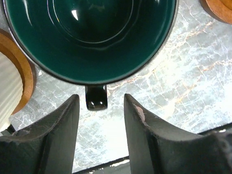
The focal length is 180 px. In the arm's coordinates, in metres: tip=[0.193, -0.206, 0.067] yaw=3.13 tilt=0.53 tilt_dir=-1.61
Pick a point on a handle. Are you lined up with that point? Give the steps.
Handle: pixel (95, 97)
Spot straight below the gripper: (100, 98)
Offset right in the picture ≈ -0.003 m
Offset up in the picture ≈ 0.011 m
Picture right, in the arm's axes = (cos(yaw), sin(yaw)) = (cos(3.13), sin(3.13)) = (-1.000, 0.012)
Picture up, in the arm's axes = (-sin(yaw), cos(yaw)) = (-0.012, -1.000)
Move = offset right × picture right + offset up × picture up = -0.003 × (-1.000, 0.012) + 0.011 × (-0.012, -1.000) = (0.003, -0.011) m
Target = tip + move = (0.193, -0.206) + (0.003, -0.011) = (0.196, -0.217) m
Length of the move = √(0.003² + (-0.011)²) = 0.011 m
Lined up (within 0.02 m)? 0.011 < 0.02, so yes
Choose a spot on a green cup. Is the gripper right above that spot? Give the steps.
Green cup: pixel (90, 23)
Spot straight below the gripper: (100, 98)
Offset right in the picture ≈ -0.008 m
Offset up in the picture ≈ 0.060 m
Picture right, in the arm's axes = (cos(yaw), sin(yaw)) = (cos(3.13), sin(3.13)) = (-1.000, 0.012)
Picture up, in the arm's axes = (-sin(yaw), cos(yaw)) = (-0.012, -1.000)
Move = offset right × picture right + offset up × picture up = -0.008 × (-1.000, 0.012) + 0.060 × (-0.012, -1.000) = (0.007, -0.060) m
Target = tip + move = (0.193, -0.206) + (0.007, -0.060) = (0.200, -0.266) m
Length of the move = √(0.007² + (-0.060)²) = 0.060 m
Lined up (within 0.02 m)? 0.060 ≥ 0.02, so no
